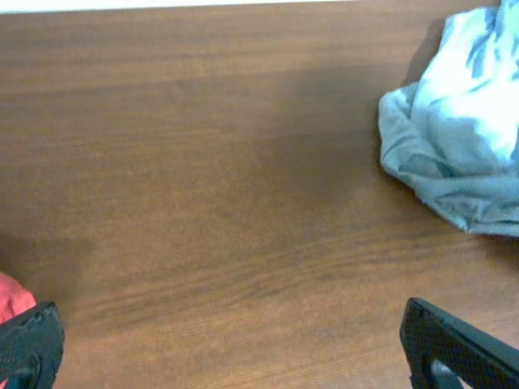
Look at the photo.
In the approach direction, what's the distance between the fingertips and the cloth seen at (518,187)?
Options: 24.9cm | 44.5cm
24.9cm
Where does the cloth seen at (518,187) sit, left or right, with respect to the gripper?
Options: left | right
right
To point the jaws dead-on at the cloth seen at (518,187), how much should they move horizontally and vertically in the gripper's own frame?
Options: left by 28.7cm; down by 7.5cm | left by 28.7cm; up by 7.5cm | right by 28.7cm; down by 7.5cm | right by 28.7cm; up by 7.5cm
right by 28.7cm; down by 7.5cm
